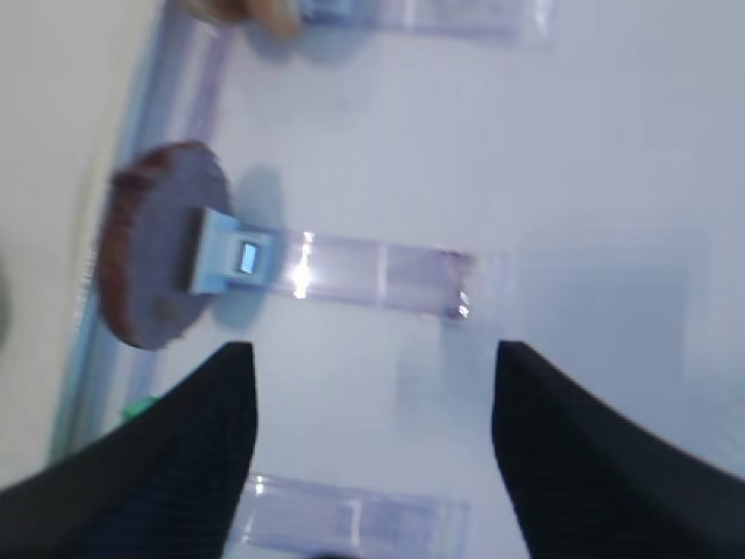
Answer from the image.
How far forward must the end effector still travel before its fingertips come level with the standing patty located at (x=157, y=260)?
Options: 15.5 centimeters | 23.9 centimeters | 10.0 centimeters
10.0 centimeters
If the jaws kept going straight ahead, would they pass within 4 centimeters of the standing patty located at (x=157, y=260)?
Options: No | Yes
No
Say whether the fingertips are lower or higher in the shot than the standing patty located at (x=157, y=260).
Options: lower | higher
lower
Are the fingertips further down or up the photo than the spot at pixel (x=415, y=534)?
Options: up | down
up
